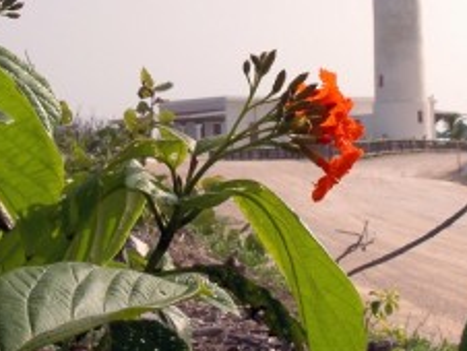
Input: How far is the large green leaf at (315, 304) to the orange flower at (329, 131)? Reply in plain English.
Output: Going straight from the large green leaf at (315, 304) to the orange flower at (329, 131) covers 170 mm.
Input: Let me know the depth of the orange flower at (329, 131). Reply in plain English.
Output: Looking through the camera, the orange flower at (329, 131) is about 1075 mm away.
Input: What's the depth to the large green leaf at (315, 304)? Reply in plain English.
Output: Seen from the camera, the large green leaf at (315, 304) lies at a depth of 930 mm.
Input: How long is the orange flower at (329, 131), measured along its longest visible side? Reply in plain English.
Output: The estimate for the length of the orange flower at (329, 131) is 71 mm.
